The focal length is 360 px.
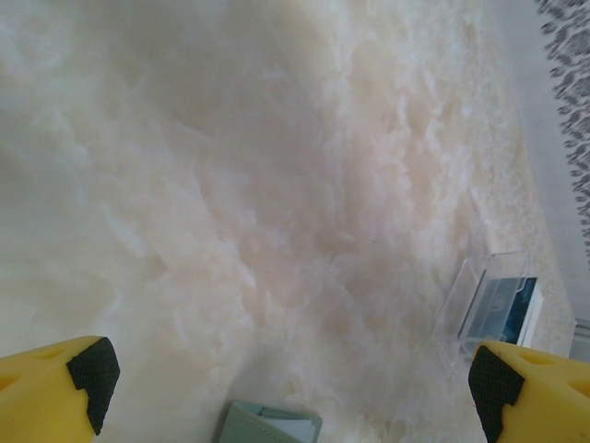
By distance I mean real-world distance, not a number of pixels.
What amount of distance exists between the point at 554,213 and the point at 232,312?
2.082 feet

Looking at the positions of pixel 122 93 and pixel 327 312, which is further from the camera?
pixel 327 312

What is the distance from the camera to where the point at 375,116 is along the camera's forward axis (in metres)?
0.28

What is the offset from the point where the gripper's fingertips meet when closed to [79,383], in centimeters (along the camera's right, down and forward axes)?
(-4.7, 0.1, -1.4)

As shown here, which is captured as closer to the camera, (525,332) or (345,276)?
(345,276)

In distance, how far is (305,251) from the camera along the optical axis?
23.4 cm

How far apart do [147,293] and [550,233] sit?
706mm

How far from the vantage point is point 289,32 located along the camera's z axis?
0.707ft

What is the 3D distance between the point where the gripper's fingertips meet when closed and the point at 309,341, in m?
0.15

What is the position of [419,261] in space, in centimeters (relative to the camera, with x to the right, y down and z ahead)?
(11.9, 3.4, 32.9)

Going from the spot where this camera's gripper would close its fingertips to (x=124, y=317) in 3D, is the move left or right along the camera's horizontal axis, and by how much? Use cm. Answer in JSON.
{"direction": "left", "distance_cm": 7.4}

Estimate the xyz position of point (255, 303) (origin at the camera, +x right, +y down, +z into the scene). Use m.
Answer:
(-0.019, 0.045, 0.209)

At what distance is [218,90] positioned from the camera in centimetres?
18.7

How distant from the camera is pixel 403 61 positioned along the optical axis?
297 mm

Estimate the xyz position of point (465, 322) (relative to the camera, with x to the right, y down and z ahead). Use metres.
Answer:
(0.179, 0.099, 0.366)

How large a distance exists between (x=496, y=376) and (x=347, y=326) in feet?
0.61

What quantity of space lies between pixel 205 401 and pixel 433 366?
25.7 centimetres

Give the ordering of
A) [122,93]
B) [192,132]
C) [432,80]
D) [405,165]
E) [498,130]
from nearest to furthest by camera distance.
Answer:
[122,93]
[192,132]
[405,165]
[432,80]
[498,130]

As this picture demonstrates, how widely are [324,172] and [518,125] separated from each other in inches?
15.39

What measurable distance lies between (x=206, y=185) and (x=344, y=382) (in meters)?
0.18

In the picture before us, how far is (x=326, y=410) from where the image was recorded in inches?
10.03

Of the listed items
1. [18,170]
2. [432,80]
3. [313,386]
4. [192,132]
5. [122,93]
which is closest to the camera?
[18,170]

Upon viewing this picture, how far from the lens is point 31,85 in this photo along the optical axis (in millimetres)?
135

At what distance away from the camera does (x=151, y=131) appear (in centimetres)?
16.5

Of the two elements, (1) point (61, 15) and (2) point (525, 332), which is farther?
(2) point (525, 332)

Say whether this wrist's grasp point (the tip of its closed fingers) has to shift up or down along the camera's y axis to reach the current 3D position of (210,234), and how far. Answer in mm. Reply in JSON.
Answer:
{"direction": "up", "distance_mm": 29}

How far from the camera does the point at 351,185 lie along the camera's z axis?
0.26m
